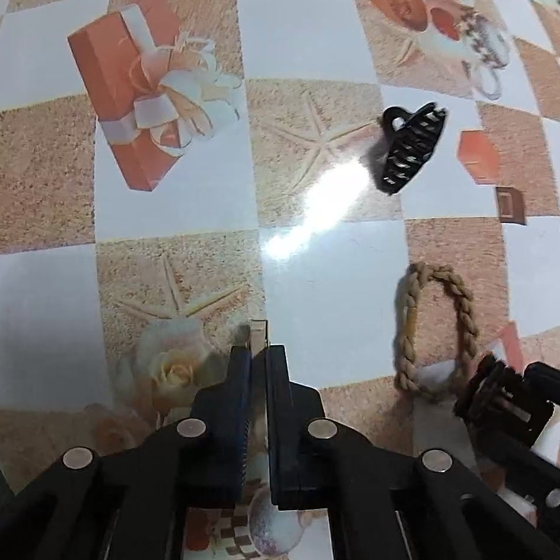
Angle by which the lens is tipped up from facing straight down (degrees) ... 12
